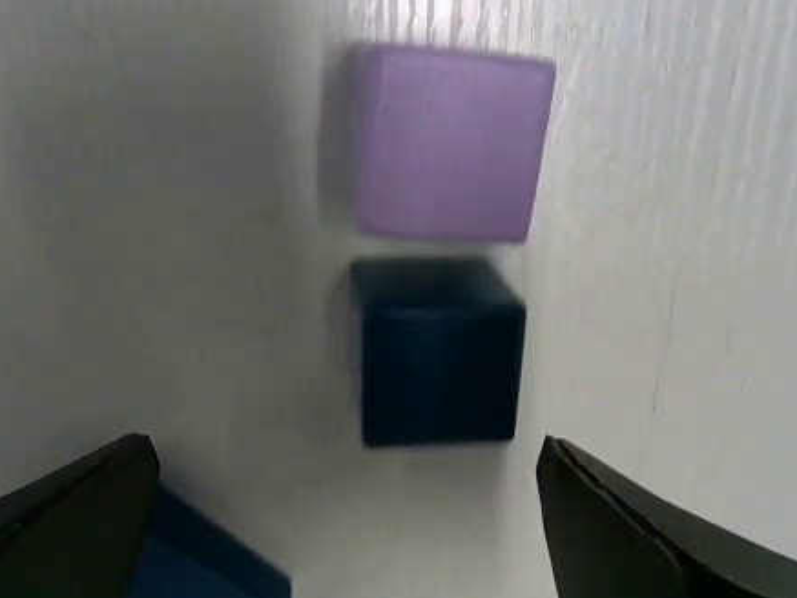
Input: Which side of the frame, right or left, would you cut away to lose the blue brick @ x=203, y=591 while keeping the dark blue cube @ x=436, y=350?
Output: Left
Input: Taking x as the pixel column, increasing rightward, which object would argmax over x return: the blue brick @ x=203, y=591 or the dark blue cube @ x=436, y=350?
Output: The dark blue cube
